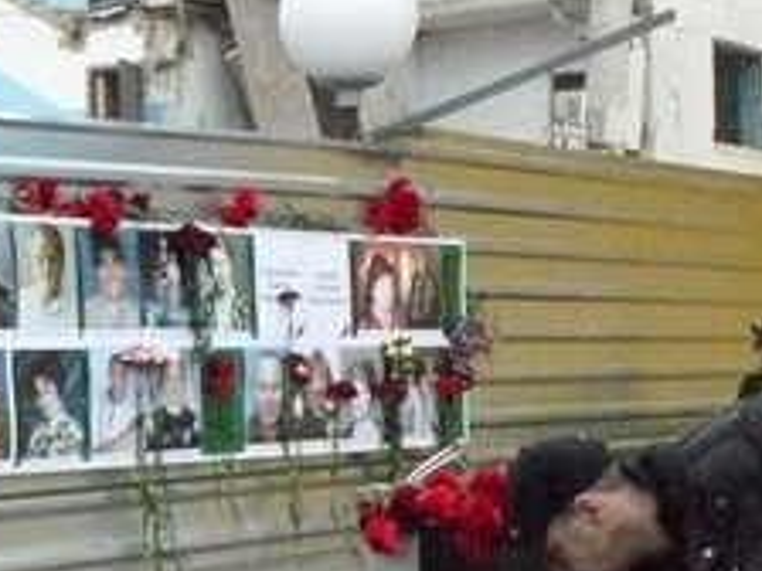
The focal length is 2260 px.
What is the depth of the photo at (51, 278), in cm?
528.1
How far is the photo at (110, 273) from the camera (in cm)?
544.1
